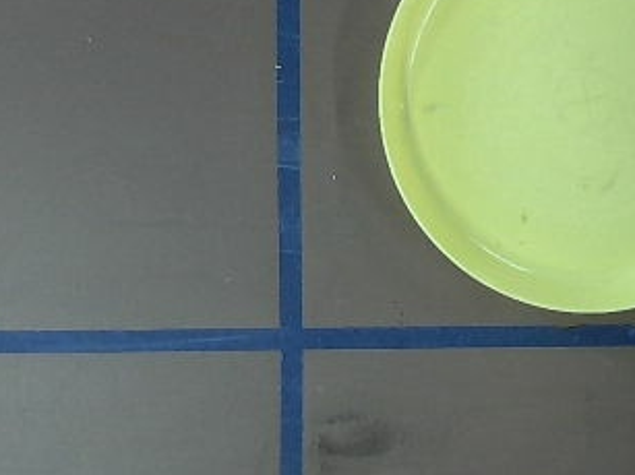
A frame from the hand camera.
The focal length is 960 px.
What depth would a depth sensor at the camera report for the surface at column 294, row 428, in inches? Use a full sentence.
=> The range from the camera to the surface at column 294, row 428 is 17.5 inches.
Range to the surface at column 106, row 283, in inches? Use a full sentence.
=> The camera is separated from the surface at column 106, row 283 by 17.3 inches.
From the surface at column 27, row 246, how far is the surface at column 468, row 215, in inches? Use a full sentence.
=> Measured point to point, the surface at column 27, row 246 and the surface at column 468, row 215 are 7.5 inches apart.
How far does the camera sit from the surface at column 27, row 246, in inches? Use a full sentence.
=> The surface at column 27, row 246 has a depth from the camera of 17.3 inches.
